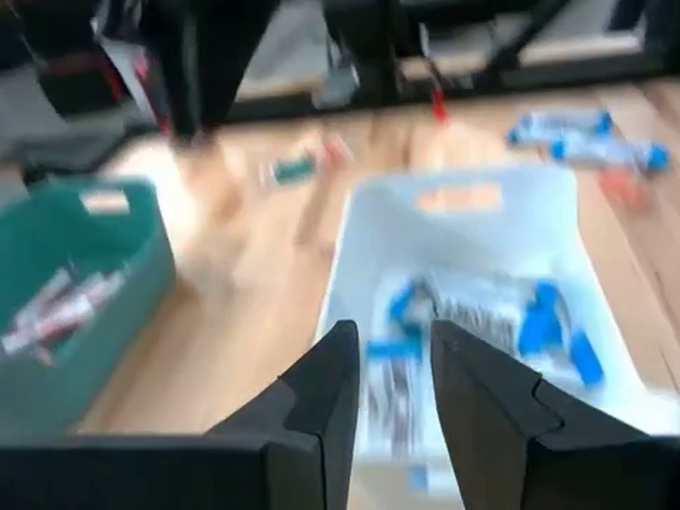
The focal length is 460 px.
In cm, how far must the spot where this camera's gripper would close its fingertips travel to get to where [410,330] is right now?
18.0

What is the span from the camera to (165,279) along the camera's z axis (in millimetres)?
379

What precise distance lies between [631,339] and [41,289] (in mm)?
452

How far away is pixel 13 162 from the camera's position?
3.290 m

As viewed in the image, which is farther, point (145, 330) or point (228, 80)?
point (145, 330)

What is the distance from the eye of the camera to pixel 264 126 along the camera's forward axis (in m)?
0.631

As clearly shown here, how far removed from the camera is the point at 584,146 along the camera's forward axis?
0.420 metres

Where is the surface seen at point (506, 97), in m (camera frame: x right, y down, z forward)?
(0.207, -0.197, 0.565)

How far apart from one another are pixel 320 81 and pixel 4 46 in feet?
16.077

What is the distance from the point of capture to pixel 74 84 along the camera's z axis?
361.3 centimetres

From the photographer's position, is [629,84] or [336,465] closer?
[336,465]

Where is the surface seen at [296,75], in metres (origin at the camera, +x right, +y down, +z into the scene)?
(-0.068, -0.284, 0.732)

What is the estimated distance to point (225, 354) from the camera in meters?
0.317

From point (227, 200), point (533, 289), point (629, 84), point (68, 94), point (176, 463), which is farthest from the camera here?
point (68, 94)

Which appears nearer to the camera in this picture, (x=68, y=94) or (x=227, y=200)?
(x=227, y=200)

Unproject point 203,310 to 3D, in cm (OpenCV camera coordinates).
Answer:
(-10.6, 4.3, 35.8)

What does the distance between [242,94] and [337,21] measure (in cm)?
22.4

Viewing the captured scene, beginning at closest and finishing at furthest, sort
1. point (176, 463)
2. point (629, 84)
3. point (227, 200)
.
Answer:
point (176, 463), point (227, 200), point (629, 84)

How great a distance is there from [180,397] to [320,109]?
43.8cm

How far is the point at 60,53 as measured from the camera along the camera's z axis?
144.59 inches

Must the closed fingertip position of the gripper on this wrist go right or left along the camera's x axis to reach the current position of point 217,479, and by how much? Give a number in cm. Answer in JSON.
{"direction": "left", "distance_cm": 2.3}

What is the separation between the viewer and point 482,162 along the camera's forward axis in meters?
0.456

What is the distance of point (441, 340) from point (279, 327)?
0.807ft

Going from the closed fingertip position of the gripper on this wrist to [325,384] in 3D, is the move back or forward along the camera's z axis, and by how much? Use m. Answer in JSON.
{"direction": "back", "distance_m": 0.037}

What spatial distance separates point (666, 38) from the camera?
51.3 centimetres

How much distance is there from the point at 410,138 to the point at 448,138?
4.4 centimetres

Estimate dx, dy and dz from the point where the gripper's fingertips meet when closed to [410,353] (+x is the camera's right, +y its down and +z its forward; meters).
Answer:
(0.028, 0.038, 0.162)
